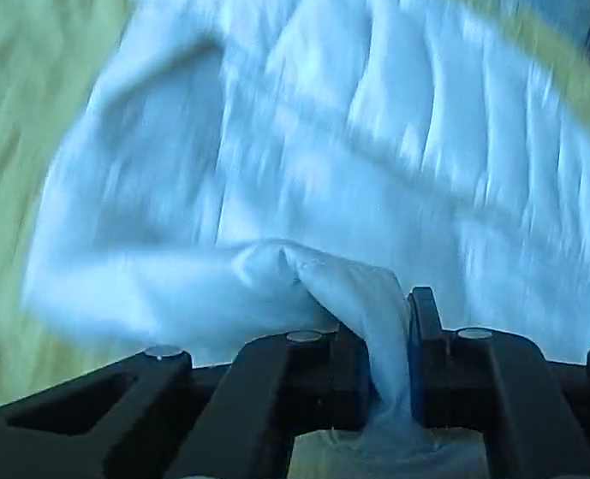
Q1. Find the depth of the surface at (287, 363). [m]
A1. 0.101 m from the camera.

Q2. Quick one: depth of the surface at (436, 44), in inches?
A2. 18.3 in from the camera.

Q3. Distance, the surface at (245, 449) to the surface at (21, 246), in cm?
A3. It comes to 19.3 cm.

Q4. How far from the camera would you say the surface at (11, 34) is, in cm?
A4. That's 27.7 cm.

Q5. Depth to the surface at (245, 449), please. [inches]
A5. Roughly 2.9 in from the viewpoint.

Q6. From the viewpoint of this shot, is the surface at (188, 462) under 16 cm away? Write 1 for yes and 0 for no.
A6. 1

